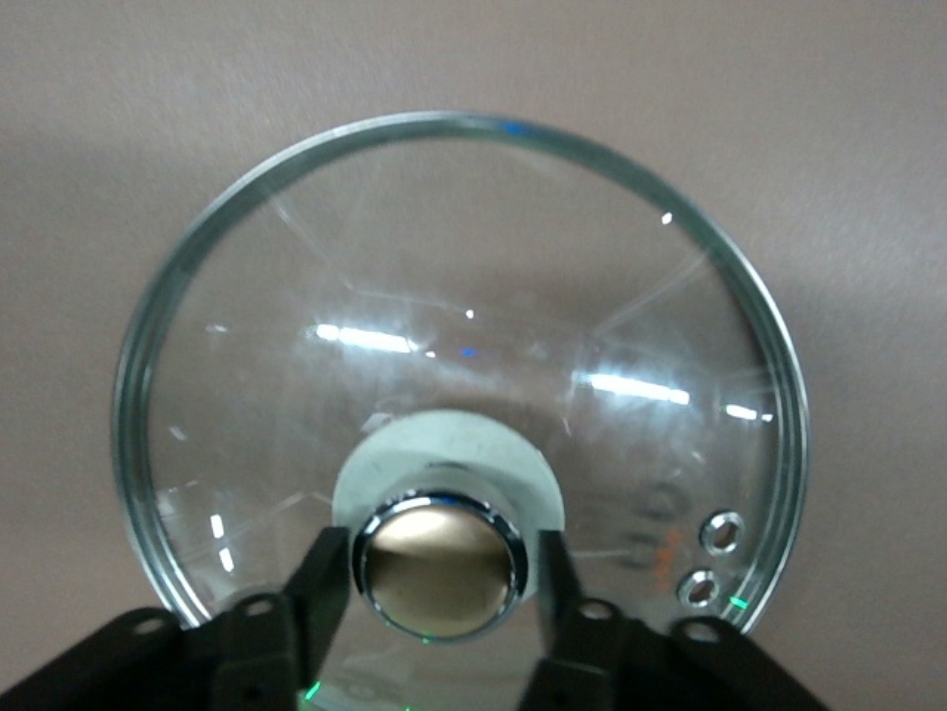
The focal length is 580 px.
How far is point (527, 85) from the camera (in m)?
0.18
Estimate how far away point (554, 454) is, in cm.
20.4
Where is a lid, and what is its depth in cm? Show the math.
Location: (491, 270)
Opposite edges: (130, 516), (772, 303)
Size in the image = sqrt((772 - 130)^2 + (516 - 303)^2) = 676 px
Physical size ≈ 24.1 cm
Distance = focal length * physical size / size in the image = 580 * 24.1 / 676 = 20.7 cm
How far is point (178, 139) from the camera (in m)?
0.19
